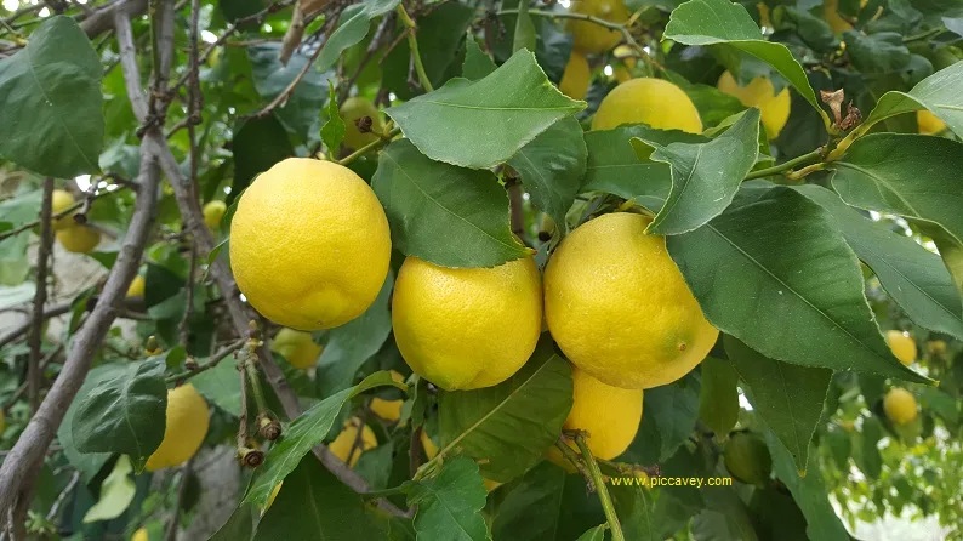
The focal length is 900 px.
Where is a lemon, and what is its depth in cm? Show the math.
Location: (624, 305)
Endpoints: (571, 233), (677, 379)
Apparent span = sqrt((677 - 571)**2 + (379 - 233)**2) = 180 px
True span ~ 7.1 cm
Depth = focal length * true span / apparent span = 900 * 7.1 / 180 = 35.5 cm
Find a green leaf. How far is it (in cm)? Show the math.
Location: (785, 284)
Endpoints: (707, 223), (923, 381)
Apparent span = sqrt((923 - 707)**2 + (381 - 223)**2) = 268 px
True span ~ 9.5 cm
Depth = focal length * true span / apparent span = 900 * 9.5 / 268 = 31.9 cm
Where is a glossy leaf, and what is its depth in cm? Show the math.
Location: (484, 115)
Endpoints: (406, 135), (583, 103)
Apparent span = sqrt((583 - 406)**2 + (135 - 103)**2) = 180 px
True span ~ 6.8 cm
Depth = focal length * true span / apparent span = 900 * 6.8 / 180 = 34.0 cm
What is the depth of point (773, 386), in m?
0.37
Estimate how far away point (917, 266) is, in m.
0.35
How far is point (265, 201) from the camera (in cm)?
36.4
